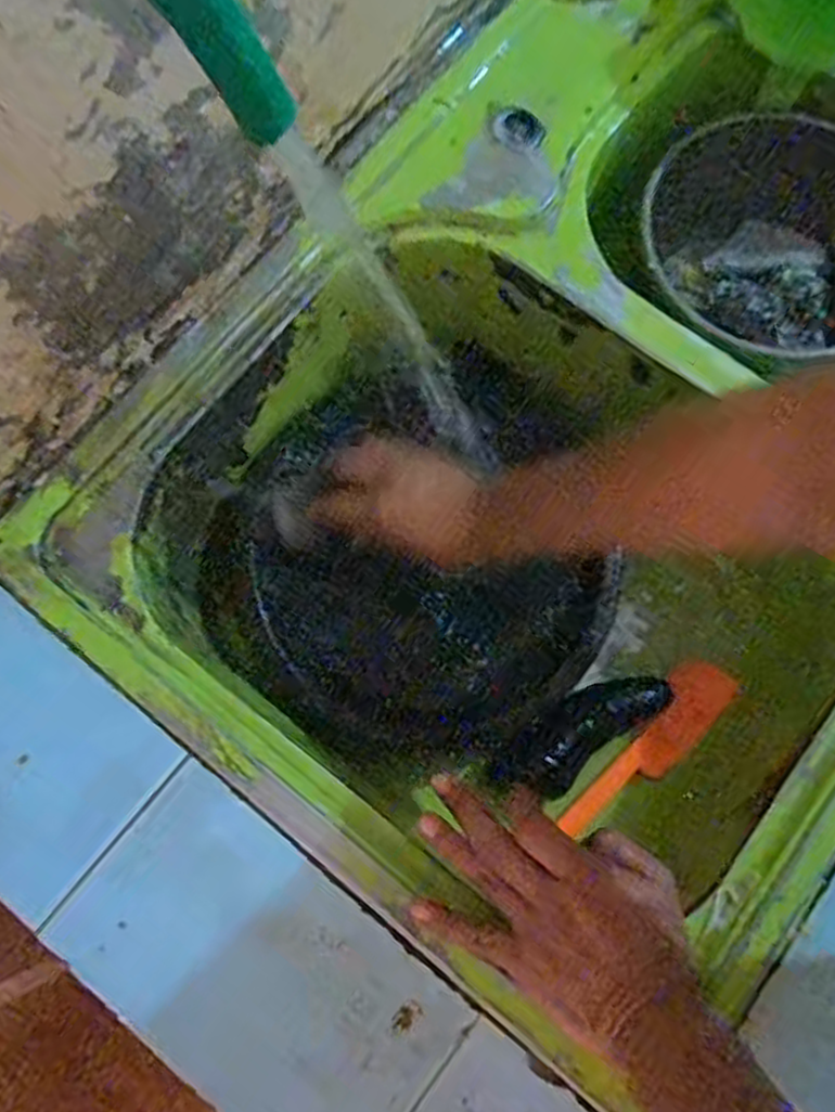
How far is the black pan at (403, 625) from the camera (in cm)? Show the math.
Edges: (289, 423), (587, 762)
Physical size ≈ 31.8 cm
Apparent size = √((587 - 289)² + (762 - 423)²) = 451 px
Focal length ≈ 800 px
Distance = focal length · physical size / apparent size = 800 · 31.8 / 451 = 56.4 cm
